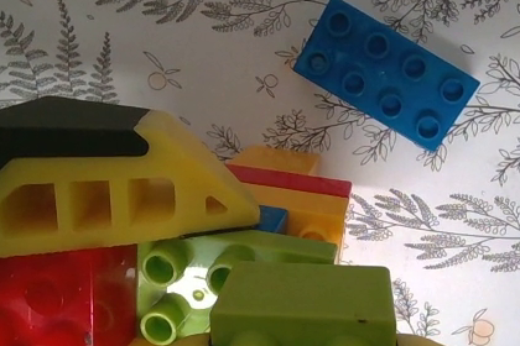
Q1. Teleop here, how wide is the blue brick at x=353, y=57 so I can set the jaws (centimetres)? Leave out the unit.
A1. 3.1

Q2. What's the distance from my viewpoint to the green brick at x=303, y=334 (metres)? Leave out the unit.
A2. 0.083

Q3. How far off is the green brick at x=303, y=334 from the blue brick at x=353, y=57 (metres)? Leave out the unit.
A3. 0.123

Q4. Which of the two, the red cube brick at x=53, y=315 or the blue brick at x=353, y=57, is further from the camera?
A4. blue brick

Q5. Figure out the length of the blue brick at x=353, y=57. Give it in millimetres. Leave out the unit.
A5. 63

